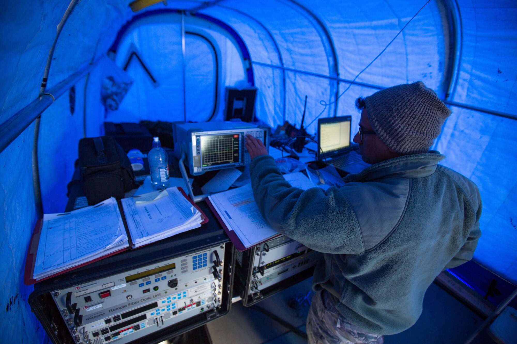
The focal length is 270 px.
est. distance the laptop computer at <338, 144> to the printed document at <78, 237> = 1.39 metres
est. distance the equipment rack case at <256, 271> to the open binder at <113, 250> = 0.48 metres
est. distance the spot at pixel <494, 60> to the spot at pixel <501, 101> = 0.19 metres
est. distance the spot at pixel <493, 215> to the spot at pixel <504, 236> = 0.10 metres
